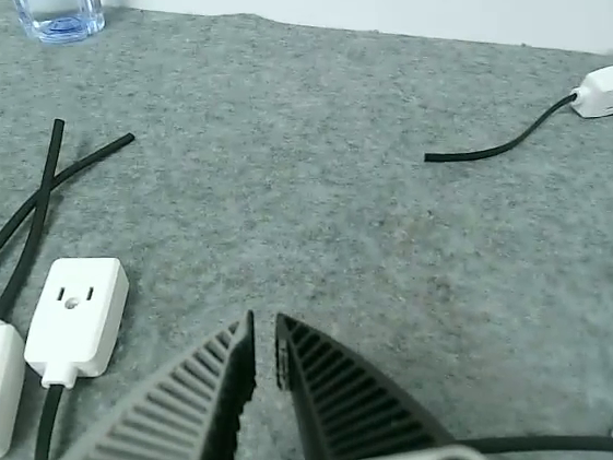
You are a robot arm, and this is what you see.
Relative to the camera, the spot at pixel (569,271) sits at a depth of 226 millimeters.
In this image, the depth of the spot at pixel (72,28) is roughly 344 millimeters.
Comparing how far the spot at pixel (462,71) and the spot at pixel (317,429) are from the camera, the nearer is the spot at pixel (317,429).
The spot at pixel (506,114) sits 315 millimeters from the camera.
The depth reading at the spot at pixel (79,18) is 343 millimeters.
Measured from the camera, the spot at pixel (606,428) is 182 millimeters away.
